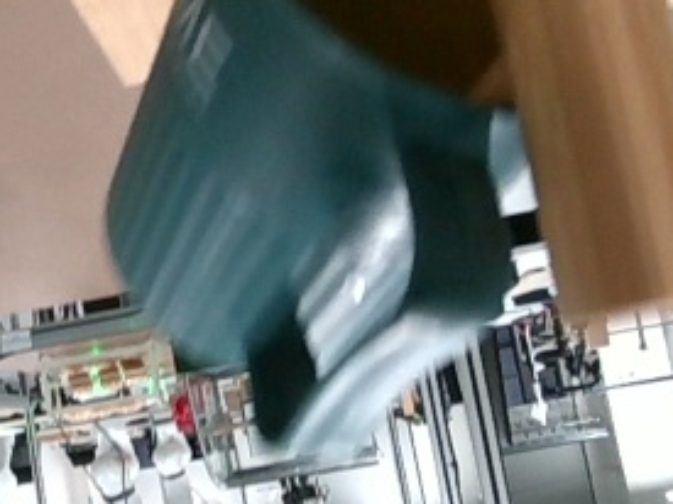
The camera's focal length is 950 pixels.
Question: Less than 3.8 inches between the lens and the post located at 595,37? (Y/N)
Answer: N

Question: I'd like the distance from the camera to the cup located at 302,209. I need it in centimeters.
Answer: That's 17 centimeters.

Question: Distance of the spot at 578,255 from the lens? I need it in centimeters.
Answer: I'd estimate 14 centimeters.

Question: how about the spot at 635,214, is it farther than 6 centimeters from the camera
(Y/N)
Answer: Y

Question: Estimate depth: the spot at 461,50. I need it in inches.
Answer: Its depth is about 6 inches.

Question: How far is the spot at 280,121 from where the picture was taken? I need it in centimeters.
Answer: The spot at 280,121 sits about 16 centimeters away.

